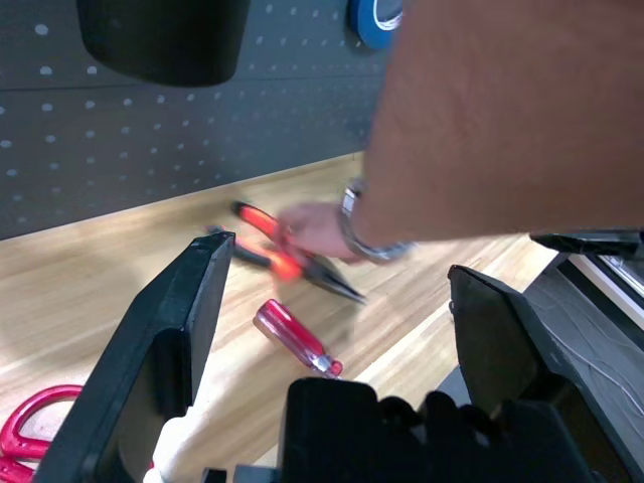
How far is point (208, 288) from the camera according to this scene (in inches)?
3.63

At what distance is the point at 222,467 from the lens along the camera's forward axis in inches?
10.18

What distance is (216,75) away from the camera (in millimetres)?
163

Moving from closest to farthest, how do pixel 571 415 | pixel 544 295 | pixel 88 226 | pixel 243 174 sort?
pixel 571 415 → pixel 88 226 → pixel 243 174 → pixel 544 295

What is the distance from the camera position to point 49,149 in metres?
0.26

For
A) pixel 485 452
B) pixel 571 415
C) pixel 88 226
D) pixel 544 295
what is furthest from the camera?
pixel 544 295

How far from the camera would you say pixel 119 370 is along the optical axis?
2.59 inches

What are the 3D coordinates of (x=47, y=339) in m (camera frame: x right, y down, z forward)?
(-0.184, 0.065, 0.267)

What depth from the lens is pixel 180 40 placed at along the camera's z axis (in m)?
0.14

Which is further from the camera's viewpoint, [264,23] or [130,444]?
[264,23]

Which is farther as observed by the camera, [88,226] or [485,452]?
[88,226]

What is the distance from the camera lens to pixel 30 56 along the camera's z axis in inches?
8.49

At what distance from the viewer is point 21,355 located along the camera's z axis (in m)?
0.26

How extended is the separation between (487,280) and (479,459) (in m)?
0.06

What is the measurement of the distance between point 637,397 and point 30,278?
6.143 ft

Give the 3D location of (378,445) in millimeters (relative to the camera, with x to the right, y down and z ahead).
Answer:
(8, 28, 55)

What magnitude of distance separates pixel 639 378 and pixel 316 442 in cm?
197.2

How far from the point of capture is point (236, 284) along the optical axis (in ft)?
1.16

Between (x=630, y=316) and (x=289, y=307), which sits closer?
(x=289, y=307)

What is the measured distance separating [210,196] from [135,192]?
0.253 feet

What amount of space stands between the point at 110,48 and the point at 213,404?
0.755 ft

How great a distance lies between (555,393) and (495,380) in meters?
0.02

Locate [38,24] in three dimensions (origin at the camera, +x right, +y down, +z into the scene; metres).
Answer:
(-0.147, -0.114, 0.207)
